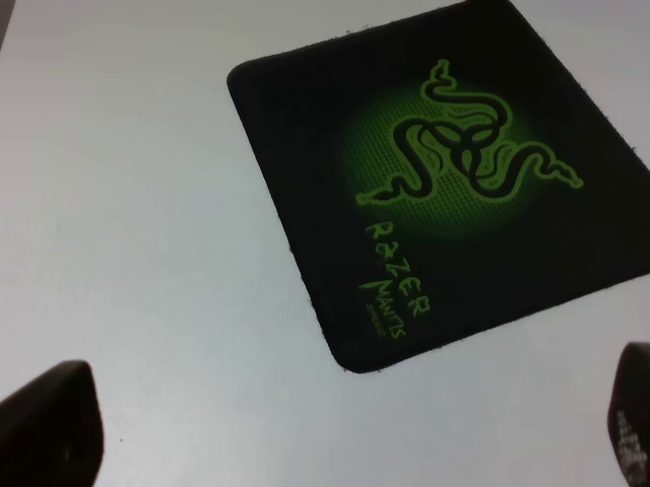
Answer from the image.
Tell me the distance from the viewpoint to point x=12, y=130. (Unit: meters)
About 0.481m.
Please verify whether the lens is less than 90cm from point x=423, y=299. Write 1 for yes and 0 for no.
1
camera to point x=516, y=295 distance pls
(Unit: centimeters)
About 38.5cm.
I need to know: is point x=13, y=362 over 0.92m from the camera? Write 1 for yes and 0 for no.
0
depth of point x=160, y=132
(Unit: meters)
About 0.473m.
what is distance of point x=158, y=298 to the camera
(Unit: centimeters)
About 39.9cm.
